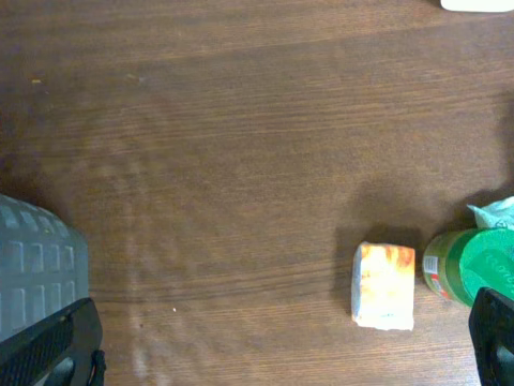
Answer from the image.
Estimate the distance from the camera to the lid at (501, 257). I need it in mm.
265 millimeters

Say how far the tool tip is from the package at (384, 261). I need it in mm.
248 millimeters

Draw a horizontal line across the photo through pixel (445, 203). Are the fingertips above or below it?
Below

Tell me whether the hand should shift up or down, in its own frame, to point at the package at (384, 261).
Down

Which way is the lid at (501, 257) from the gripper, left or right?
Right

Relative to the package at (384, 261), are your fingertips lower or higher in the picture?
Lower

